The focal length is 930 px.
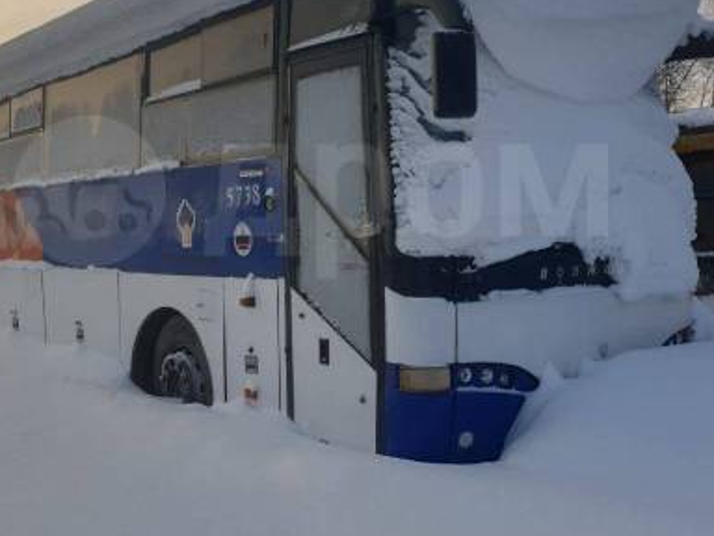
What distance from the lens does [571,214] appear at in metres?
4.90

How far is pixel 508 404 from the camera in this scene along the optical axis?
4644mm

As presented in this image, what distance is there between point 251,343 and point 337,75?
5.35ft

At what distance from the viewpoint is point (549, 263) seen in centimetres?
480

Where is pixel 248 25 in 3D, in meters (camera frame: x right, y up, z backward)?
(-0.64, 1.42, -5.47)

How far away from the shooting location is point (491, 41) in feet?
14.9

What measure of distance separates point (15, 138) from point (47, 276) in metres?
1.47

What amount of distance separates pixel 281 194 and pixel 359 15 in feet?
3.51

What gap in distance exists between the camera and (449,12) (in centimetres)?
414

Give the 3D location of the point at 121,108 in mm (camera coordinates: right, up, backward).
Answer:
(-1734, 1172, -6837)

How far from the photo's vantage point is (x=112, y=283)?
23.0ft

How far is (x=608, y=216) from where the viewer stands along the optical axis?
5.09 metres

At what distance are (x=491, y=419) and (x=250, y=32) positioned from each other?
8.58 ft

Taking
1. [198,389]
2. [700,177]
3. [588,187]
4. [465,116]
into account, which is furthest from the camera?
[700,177]

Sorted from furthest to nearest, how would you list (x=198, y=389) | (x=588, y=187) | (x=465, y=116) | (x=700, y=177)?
1. (x=700, y=177)
2. (x=198, y=389)
3. (x=588, y=187)
4. (x=465, y=116)

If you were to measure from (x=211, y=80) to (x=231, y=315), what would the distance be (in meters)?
1.47

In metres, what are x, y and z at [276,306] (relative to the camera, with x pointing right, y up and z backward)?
(-0.45, -0.21, -5.19)

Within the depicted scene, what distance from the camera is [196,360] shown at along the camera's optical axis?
6.12 meters

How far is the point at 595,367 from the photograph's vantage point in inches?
192

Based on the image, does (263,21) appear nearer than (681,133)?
Yes

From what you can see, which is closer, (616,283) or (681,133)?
(616,283)

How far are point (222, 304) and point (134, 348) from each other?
1.33 meters

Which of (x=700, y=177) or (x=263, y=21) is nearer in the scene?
(x=263, y=21)
